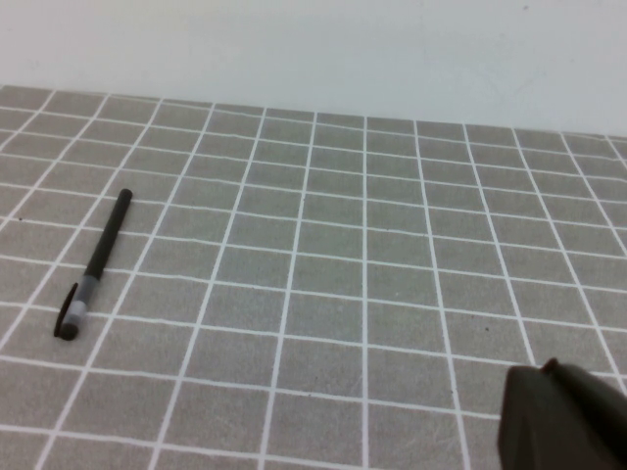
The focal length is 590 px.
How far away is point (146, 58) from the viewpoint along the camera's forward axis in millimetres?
535

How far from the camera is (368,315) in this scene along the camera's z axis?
360mm

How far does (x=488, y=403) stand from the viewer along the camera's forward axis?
31.7 centimetres

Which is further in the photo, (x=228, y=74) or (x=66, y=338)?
(x=228, y=74)

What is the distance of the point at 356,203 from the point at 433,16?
184 millimetres

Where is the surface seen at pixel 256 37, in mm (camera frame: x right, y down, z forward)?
(-48, -184, 522)

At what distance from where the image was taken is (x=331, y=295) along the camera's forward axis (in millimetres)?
372

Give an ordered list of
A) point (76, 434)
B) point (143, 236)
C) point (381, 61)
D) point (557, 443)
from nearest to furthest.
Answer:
point (557, 443) < point (76, 434) < point (143, 236) < point (381, 61)

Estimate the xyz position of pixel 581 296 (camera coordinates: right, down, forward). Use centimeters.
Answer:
(17.8, 3.2, 39.5)

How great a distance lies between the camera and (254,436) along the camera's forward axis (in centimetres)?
28.8

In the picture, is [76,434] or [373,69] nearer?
[76,434]

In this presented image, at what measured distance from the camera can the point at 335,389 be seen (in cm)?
31.5

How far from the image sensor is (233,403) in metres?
0.30

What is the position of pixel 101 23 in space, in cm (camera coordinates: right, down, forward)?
(-18.1, -19.4, 51.6)

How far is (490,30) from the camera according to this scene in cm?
51.5

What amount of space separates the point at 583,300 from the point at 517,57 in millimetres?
245

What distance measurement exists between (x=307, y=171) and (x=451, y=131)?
0.16m

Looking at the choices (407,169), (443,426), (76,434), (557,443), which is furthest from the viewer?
(407,169)

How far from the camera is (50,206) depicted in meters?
0.42

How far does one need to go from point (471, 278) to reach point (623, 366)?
0.333 feet

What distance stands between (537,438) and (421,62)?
1.600 feet

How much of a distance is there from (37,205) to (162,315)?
0.14 meters

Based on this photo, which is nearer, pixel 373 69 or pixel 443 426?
pixel 443 426
